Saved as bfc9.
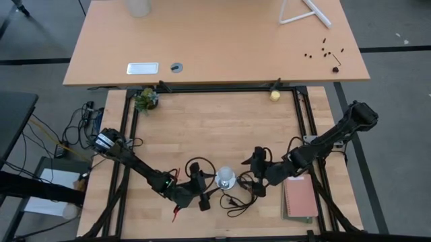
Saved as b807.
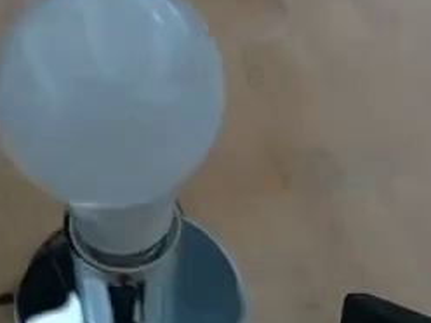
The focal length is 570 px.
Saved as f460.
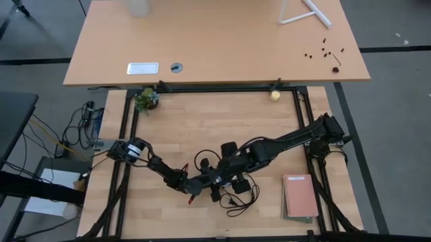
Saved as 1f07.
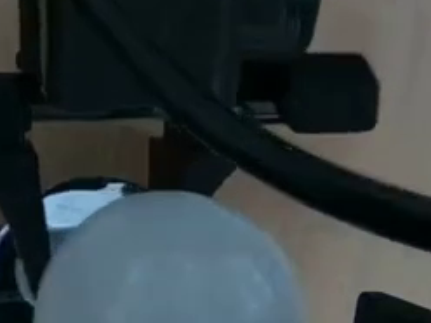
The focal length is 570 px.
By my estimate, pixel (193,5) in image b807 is 0.393 m from the camera.
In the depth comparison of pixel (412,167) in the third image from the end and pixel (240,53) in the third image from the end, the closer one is pixel (412,167) in the third image from the end.
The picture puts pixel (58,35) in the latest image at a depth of 0.129 m.
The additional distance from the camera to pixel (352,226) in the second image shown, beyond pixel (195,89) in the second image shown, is 0.155 m.
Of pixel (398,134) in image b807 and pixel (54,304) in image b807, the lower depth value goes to pixel (54,304) in image b807.
